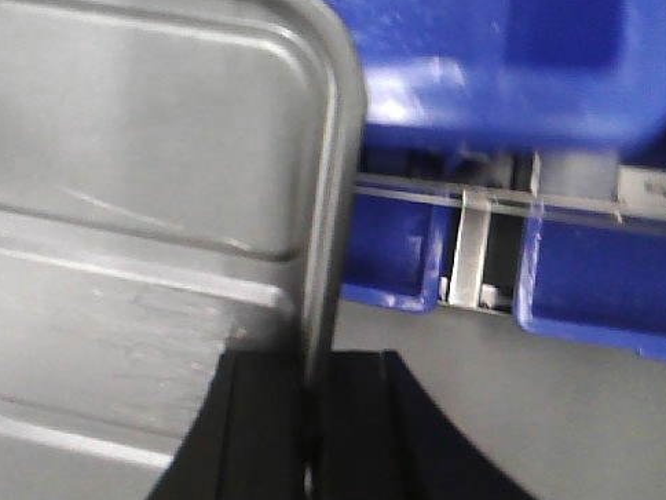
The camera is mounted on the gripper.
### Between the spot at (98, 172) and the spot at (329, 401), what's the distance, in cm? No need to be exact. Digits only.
7

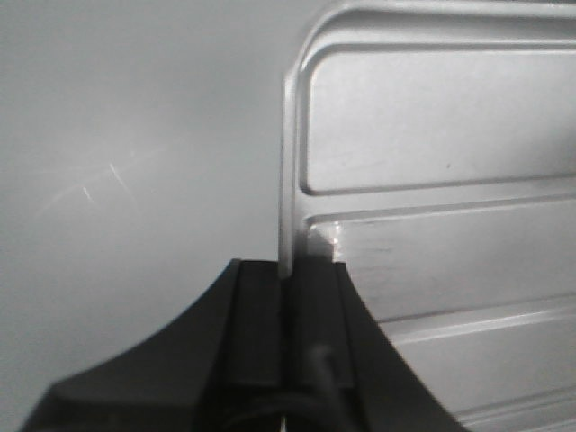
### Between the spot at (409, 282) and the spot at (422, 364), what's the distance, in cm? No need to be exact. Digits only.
3

